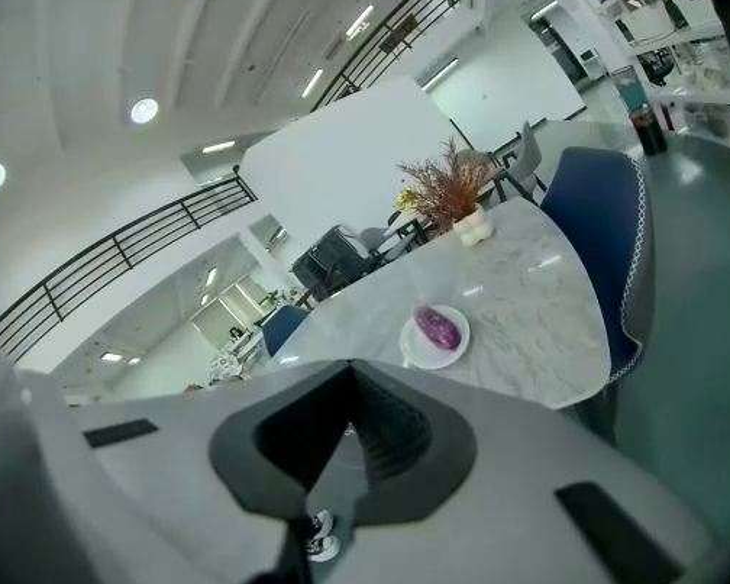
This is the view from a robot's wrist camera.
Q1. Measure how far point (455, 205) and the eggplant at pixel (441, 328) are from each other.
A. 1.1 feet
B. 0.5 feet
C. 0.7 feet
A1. A.

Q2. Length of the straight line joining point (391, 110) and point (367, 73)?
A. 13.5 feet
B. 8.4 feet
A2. B.

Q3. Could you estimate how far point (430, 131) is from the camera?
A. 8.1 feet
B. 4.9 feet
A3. A.

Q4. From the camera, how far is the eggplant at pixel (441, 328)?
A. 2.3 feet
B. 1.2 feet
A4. B.

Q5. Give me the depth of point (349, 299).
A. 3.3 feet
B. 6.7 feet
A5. A.

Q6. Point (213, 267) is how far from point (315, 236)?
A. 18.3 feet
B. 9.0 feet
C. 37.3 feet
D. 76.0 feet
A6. B.

